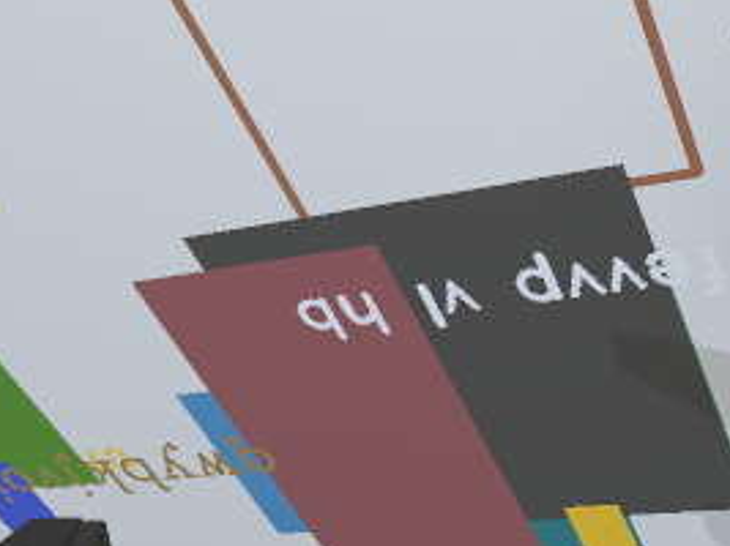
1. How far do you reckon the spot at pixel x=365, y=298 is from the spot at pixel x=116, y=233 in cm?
4.0 cm
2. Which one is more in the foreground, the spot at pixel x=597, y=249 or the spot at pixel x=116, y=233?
the spot at pixel x=597, y=249
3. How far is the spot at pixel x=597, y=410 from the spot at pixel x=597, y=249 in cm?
3.4 cm
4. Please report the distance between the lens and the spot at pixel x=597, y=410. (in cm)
18.1 cm
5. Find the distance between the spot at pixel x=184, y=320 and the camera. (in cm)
19.7 cm
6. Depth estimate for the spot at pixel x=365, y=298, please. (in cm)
18.0 cm
